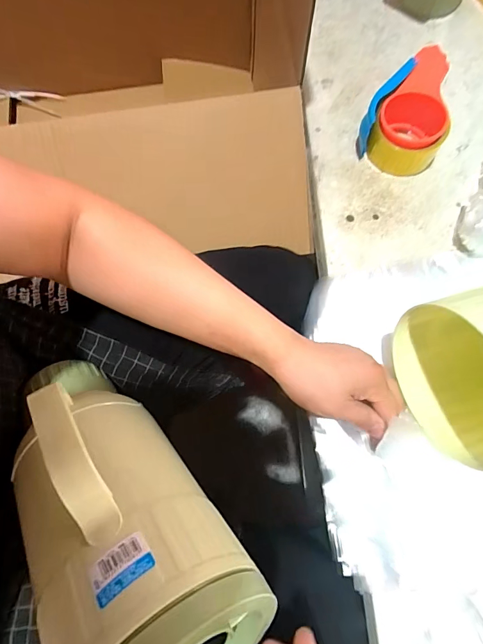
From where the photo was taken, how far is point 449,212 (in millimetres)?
480

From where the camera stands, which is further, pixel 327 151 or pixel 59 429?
pixel 327 151

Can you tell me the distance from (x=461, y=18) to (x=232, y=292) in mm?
602

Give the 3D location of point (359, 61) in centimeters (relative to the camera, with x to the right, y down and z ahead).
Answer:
(17.1, -37.6, 55.3)

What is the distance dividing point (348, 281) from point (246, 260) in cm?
12.8

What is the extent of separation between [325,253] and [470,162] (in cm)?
23.3

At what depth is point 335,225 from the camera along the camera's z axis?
47.6cm

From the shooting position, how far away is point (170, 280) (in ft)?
1.060

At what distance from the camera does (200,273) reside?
13.26 inches

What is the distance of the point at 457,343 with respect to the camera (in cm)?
36.5

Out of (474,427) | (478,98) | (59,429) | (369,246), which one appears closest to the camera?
(59,429)

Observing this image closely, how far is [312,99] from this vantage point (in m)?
0.541

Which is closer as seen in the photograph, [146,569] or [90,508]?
[146,569]

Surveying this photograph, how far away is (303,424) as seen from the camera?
3.285 feet

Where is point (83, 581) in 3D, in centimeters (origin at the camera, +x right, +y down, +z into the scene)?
(-9.1, 15.0, 22.1)

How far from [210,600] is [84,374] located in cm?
25.7

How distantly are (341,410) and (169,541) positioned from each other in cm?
17.8

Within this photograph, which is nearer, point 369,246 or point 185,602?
point 185,602

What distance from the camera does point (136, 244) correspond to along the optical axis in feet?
1.031

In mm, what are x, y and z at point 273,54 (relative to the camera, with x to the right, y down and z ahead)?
(85, -705, 1011)

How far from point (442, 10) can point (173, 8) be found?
2.003 ft

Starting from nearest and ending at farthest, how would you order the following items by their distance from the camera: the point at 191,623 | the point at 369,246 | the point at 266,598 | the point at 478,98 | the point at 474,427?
the point at 191,623
the point at 266,598
the point at 474,427
the point at 369,246
the point at 478,98

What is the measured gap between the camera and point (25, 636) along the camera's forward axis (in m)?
0.319
